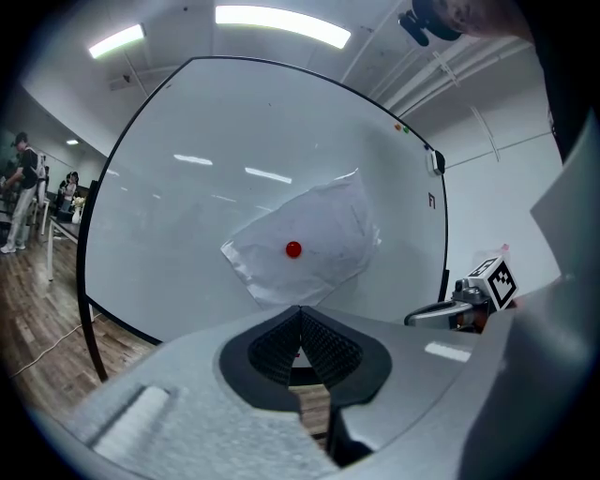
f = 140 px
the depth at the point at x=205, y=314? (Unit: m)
0.229 m from the camera.

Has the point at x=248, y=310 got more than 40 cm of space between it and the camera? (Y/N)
N

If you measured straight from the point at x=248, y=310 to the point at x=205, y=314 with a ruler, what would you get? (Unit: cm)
Around 8.9 cm, point to point.

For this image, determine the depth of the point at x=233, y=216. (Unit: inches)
10.0 in, roughly.

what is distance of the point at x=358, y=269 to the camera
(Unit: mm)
Its depth is about 305 mm.

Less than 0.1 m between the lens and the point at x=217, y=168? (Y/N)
N

